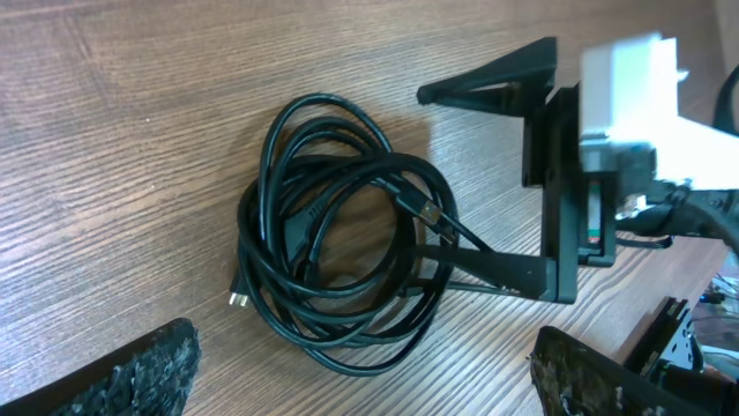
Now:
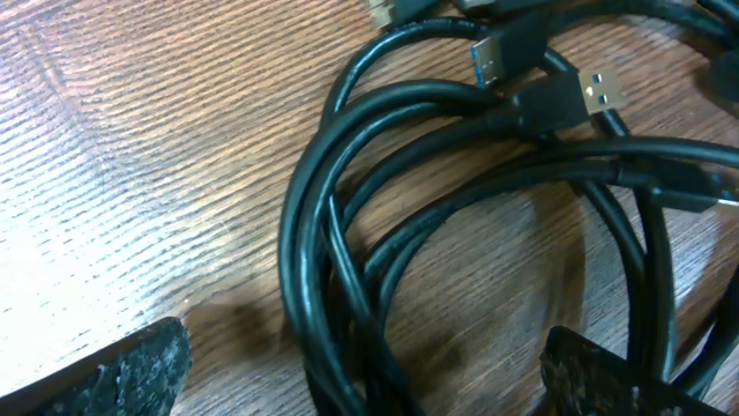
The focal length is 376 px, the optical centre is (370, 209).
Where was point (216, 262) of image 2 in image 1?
[171, 169]
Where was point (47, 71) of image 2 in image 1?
[80, 45]
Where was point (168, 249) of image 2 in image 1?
[144, 157]
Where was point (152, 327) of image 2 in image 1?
on the gripper
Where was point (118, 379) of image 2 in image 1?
on the gripper
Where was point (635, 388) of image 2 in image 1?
on the gripper
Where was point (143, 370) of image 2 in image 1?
on the gripper
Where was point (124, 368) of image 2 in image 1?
on the gripper
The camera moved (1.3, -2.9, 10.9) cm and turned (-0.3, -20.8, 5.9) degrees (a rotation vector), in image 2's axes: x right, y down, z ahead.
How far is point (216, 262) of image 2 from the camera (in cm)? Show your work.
Same point in image 1: (171, 169)
Lens distortion: small
Without the rotation = (171, 169) rotated by (0.3, 20.8, -5.9) degrees = (320, 183)
Disparity in x = 320 − 216 = 104 px
Pixels from centre = 320 − 370 = -50 px
Depth = (focal length × move right − pixels from centre × move ahead) / disparity = (376 × 1.3 − (-50) × 10.9) / 104 = (488.8 − (-545)) / 104 = 1033.8 / 104 = 9.9 cm
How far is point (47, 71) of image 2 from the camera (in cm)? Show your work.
Same point in image 1: (80, 45)
Lens distortion: small
Without the rotation = (80, 45) rotated by (0.3, 20.8, -5.9) degrees = (244, 91)
Disparity in x = 244 − 47 = 197 px
Pixels from centre = 244 − 370 = -126 px
Depth = (focal length × move right − pixels from centre × move ahead) / disparity = (376 × 1.3 − (-126) × 10.9) / 197 = (488.8 − (-1373.4)) / 197 = 1862.2 / 197 = 9.5 cm
